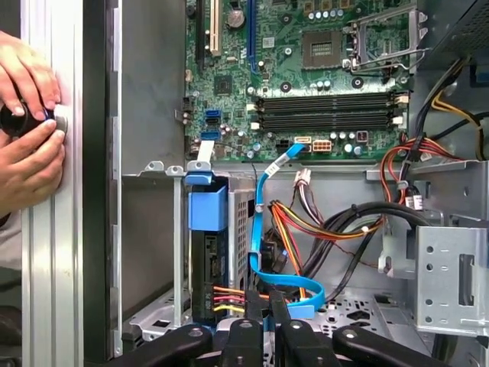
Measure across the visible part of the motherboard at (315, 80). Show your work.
Real span ≈ 24.5 cm
Edge pixels: (186, 80), (410, 80)
Span in pixels = 410 - 186 = 224 px
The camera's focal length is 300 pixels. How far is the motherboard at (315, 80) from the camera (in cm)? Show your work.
Depth = focal length × real span / span in pixels = 300 × 24.5 / 224 = 32.8 cm
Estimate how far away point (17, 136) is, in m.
0.387
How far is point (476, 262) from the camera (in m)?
0.165
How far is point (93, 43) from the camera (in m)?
0.209
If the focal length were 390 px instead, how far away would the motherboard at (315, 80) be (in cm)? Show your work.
Depth = focal length × real span / span in pixels = 390 × 24.5 / 224 = 42.7 cm
